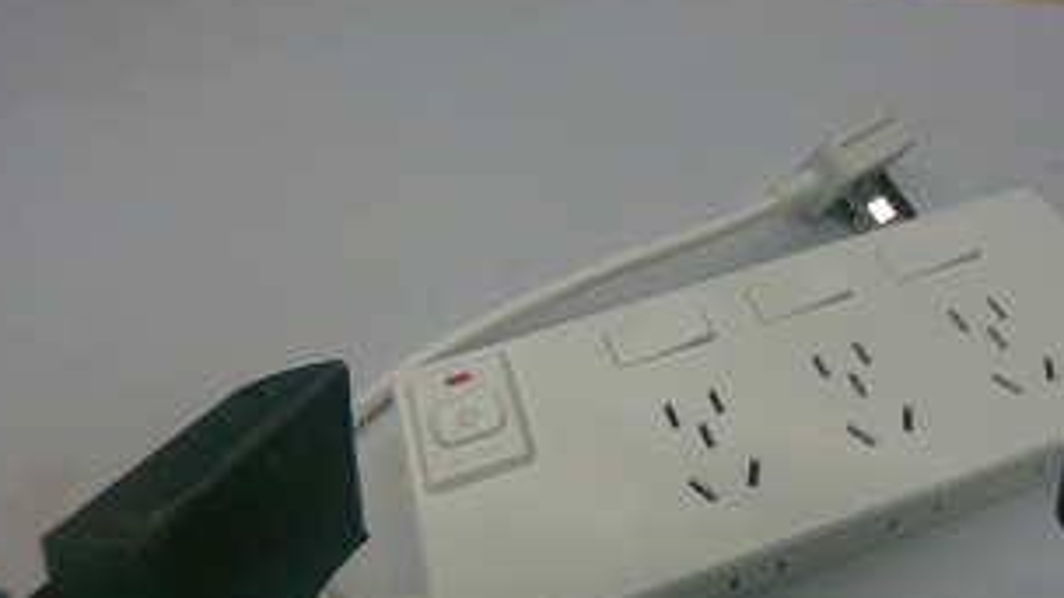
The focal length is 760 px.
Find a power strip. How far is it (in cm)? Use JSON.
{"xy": [684, 445], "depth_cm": 19.5}
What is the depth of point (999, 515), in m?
0.20
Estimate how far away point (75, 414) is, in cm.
24.3
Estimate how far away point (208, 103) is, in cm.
35.2
